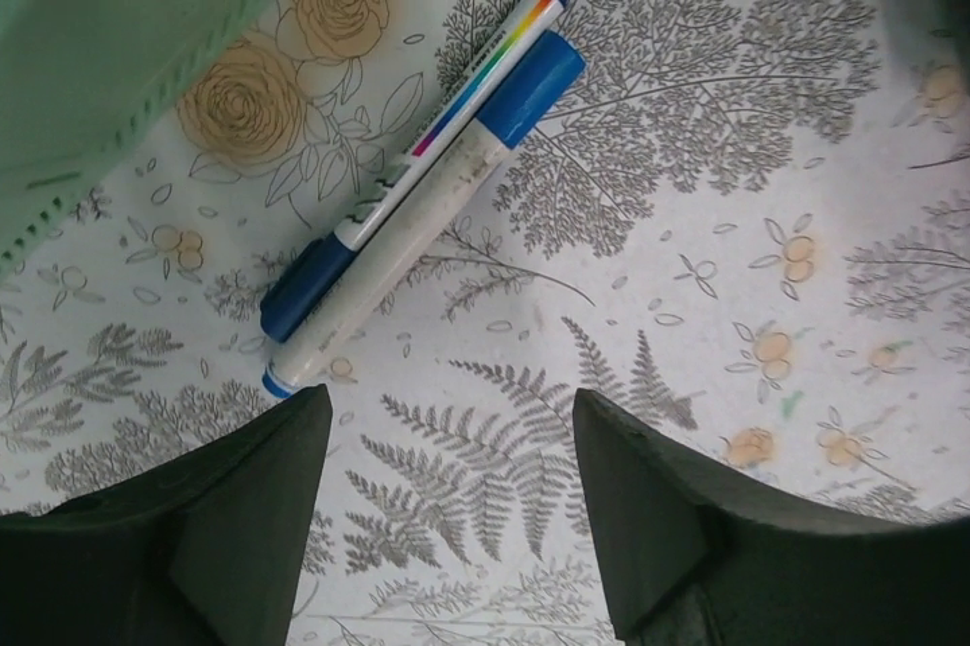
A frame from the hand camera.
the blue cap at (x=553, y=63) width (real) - 15 mm
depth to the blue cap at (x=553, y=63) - 160 mm
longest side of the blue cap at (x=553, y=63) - 31 mm
